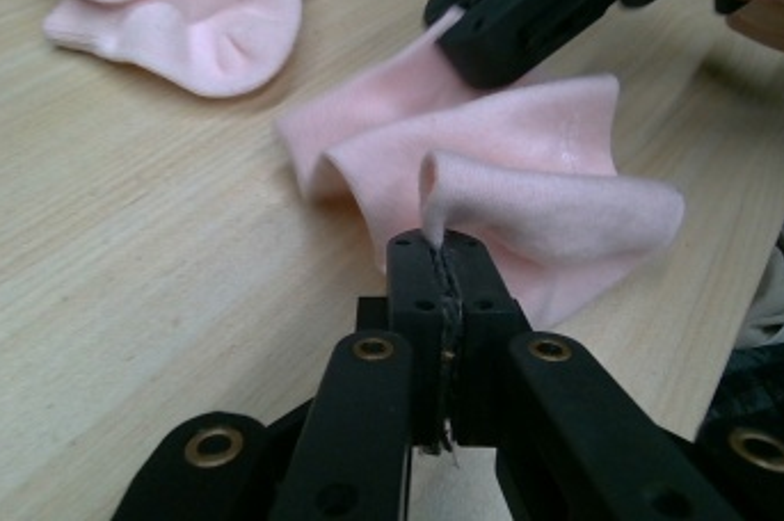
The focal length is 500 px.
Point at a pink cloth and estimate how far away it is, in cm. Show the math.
Position in the image: (202, 26)
Opposite edges: (46, 35), (296, 35)
Apparent span = 296 - 46 = 250 px
Actual span ≈ 7.0 cm
Depth = focal length · actual span / apparent span = 500 · 7.0 / 250 = 14.0 cm
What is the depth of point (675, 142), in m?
0.184
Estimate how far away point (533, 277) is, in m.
0.118
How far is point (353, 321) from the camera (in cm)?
12.3
